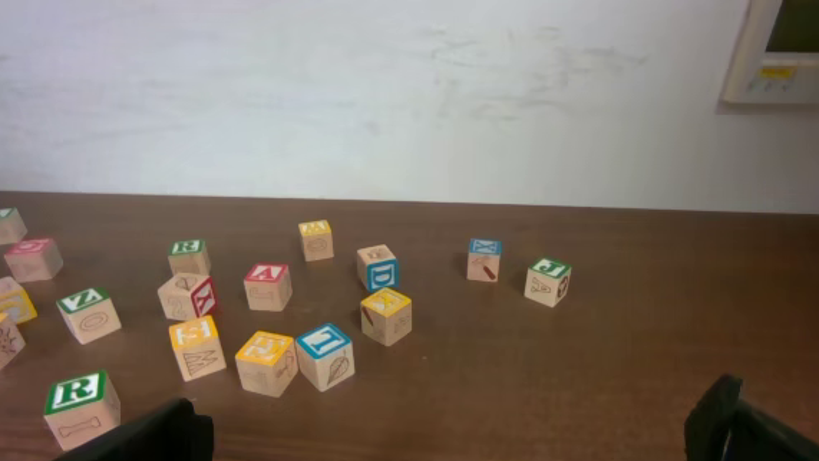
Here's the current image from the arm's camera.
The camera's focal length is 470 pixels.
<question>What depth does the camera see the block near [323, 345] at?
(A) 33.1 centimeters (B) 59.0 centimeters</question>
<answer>A</answer>
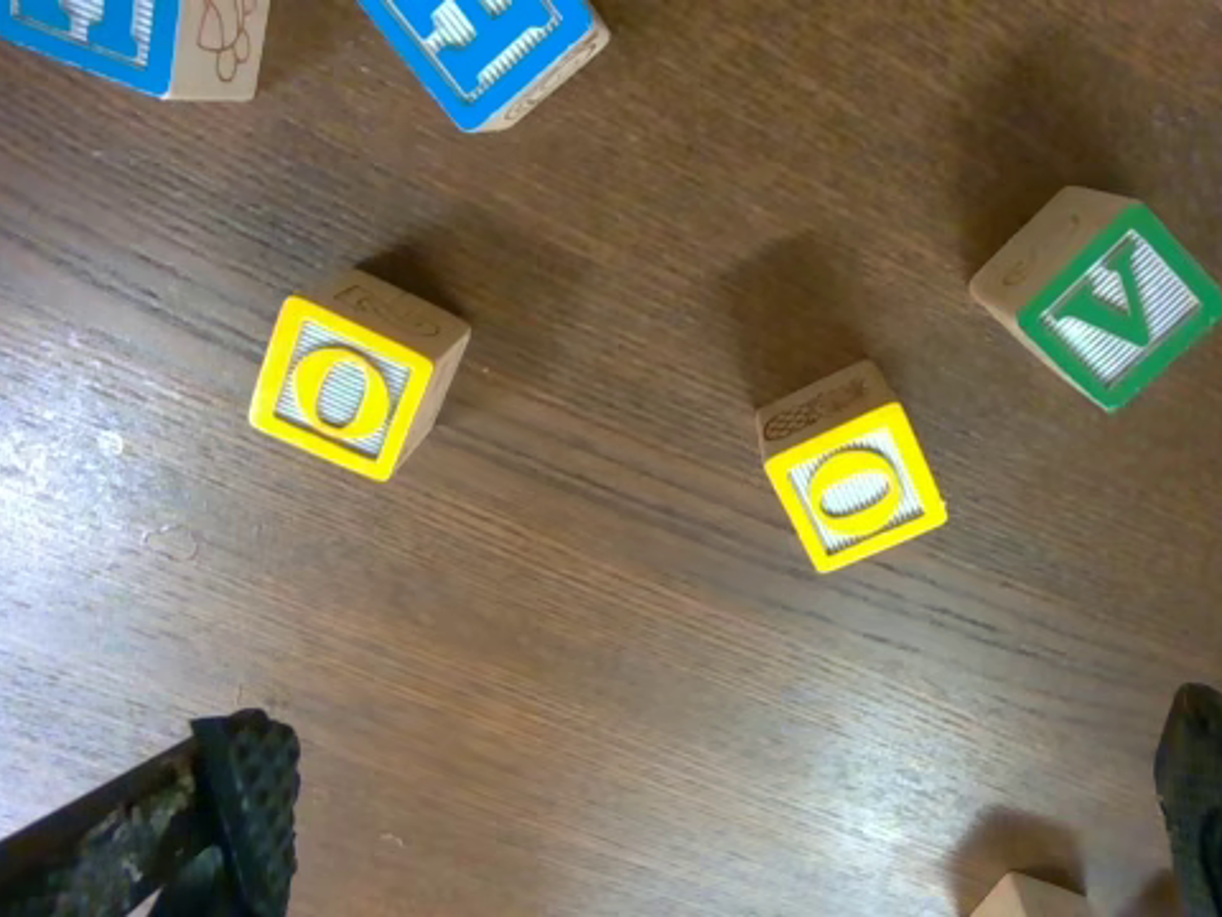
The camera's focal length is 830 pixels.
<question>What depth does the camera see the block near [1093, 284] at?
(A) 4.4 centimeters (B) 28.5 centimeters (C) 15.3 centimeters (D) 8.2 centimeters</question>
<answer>C</answer>
